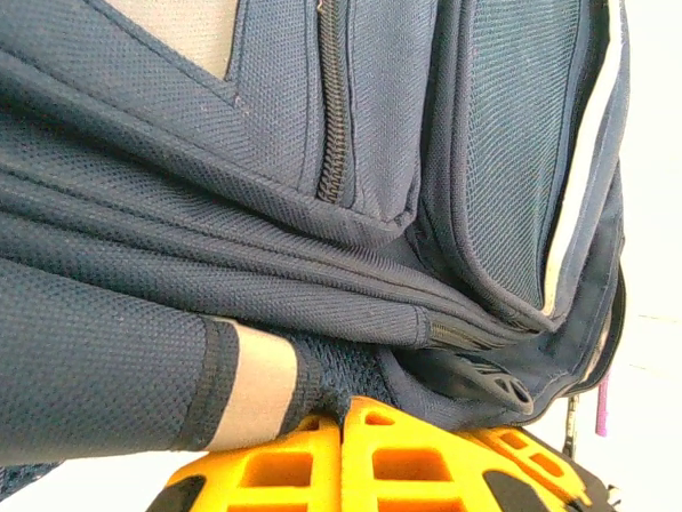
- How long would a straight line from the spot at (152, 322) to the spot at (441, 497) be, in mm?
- 45 mm
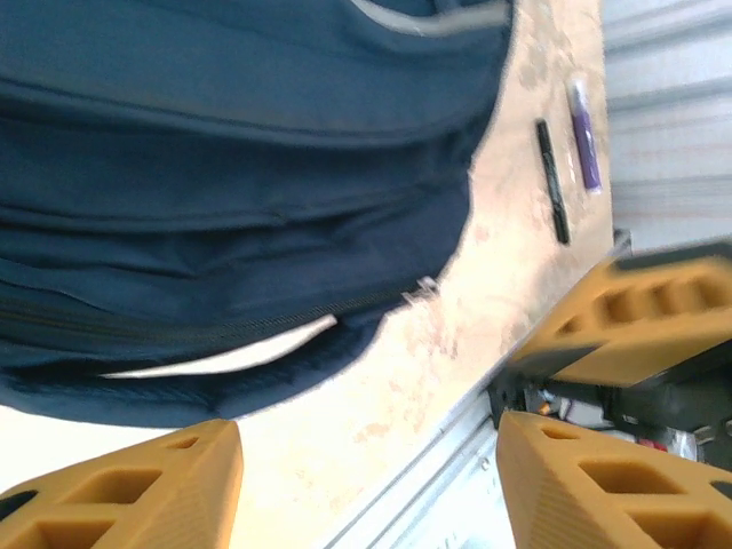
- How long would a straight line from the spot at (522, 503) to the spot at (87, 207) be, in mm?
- 136 mm
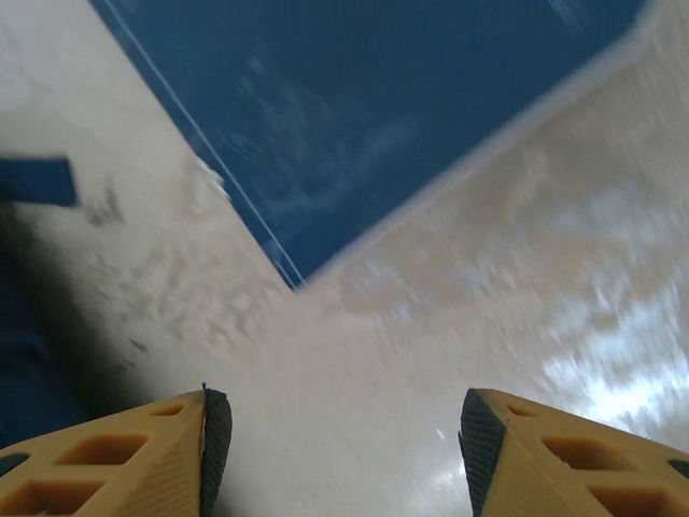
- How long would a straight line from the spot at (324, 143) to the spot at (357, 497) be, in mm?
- 153 mm
